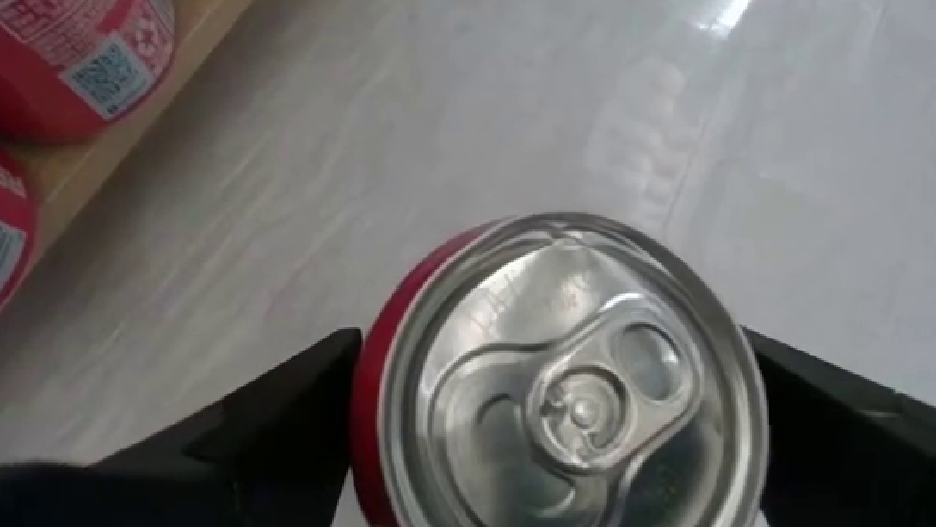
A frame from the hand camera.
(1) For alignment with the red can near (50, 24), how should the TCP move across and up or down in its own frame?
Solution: Left: 103 millimeters, up: 62 millimeters.
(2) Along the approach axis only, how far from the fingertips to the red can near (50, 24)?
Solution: About 34 millimeters.
